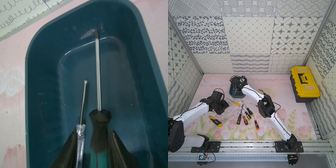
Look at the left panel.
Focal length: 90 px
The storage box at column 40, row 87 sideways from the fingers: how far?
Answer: Left: 8.4 centimetres
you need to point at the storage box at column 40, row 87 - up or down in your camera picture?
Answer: Up
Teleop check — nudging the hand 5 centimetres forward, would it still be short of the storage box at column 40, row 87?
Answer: Yes
